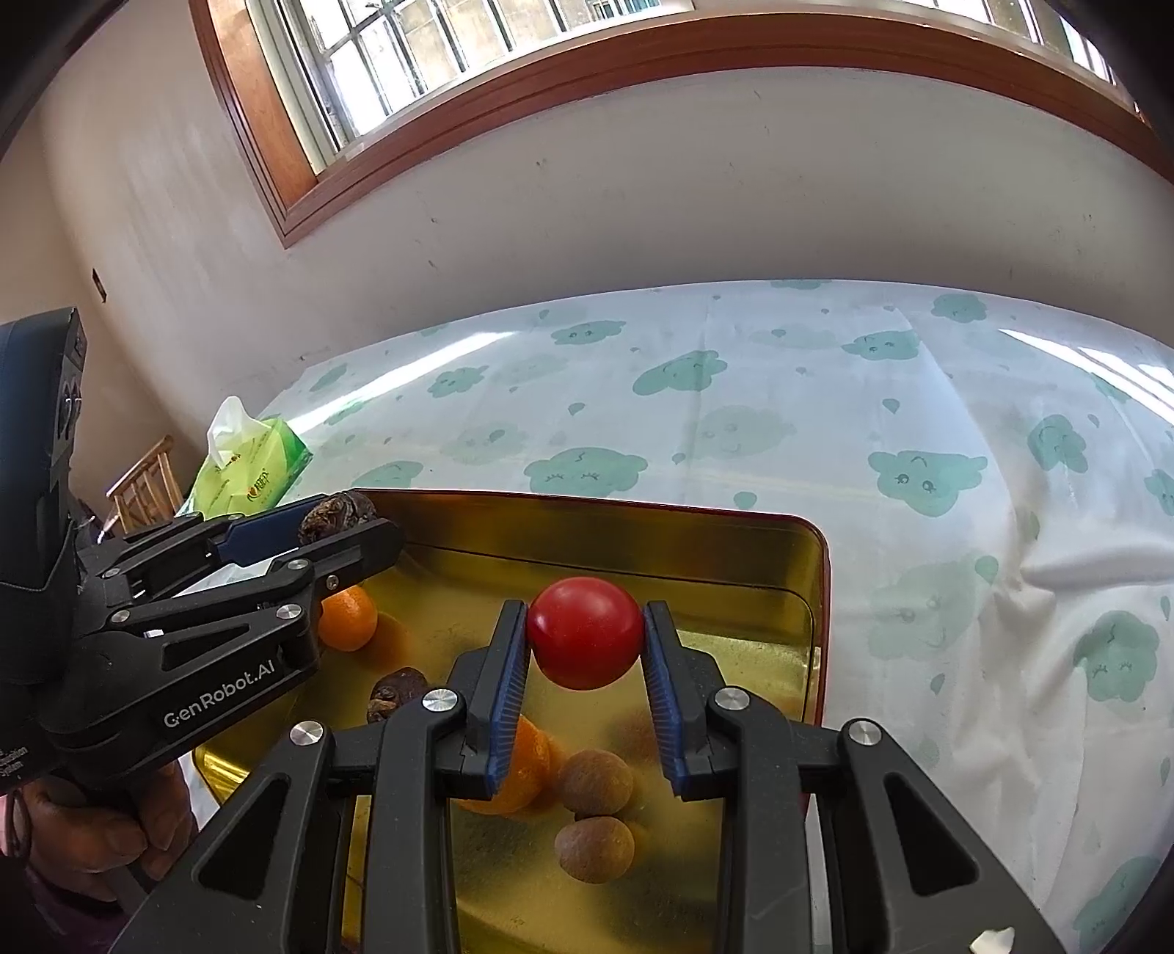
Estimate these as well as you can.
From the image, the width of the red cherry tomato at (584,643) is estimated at 3 centimetres.
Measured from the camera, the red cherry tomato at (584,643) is 10 centimetres away.
